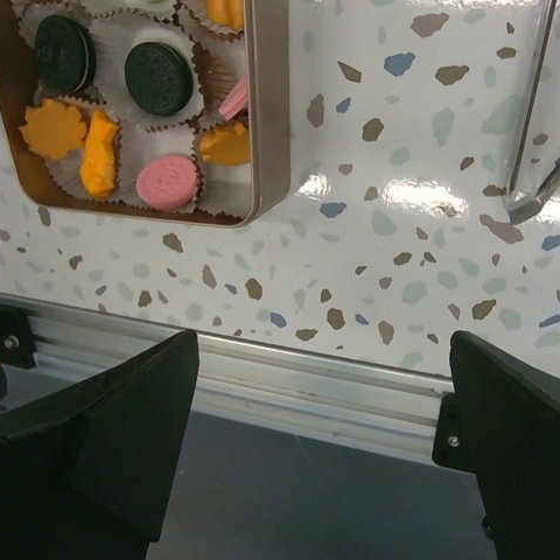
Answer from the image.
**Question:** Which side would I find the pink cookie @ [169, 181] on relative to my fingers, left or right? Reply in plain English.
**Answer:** To center on the pink cookie @ [169, 181], the arm must translate left.

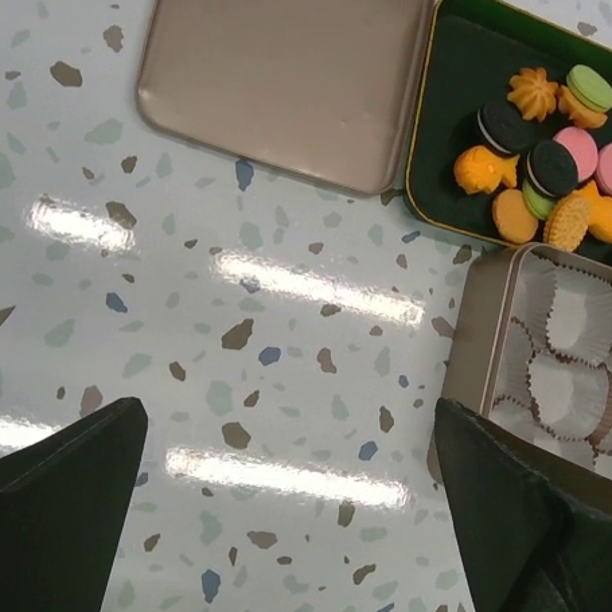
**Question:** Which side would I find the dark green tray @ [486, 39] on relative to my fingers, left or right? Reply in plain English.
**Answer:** To center on the dark green tray, the arm must translate right.

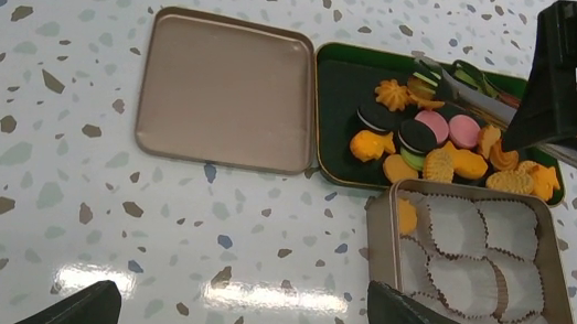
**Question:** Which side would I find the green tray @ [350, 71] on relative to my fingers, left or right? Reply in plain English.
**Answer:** To center on the green tray, the arm must translate right.

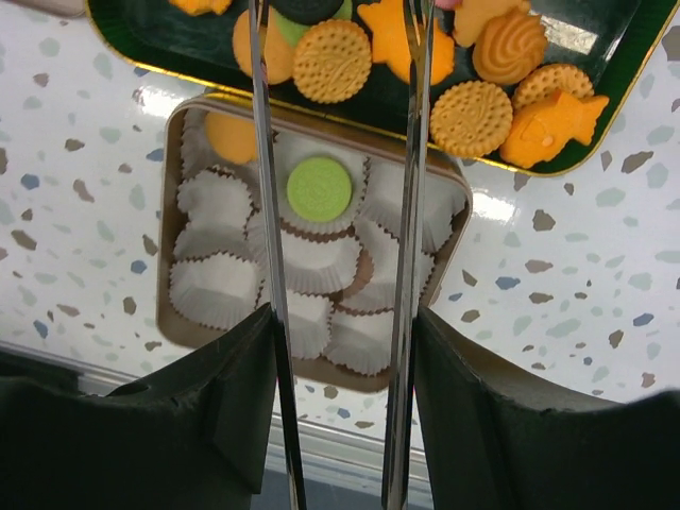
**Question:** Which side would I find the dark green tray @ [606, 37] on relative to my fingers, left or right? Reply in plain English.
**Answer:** To center on the dark green tray, the arm must translate right.

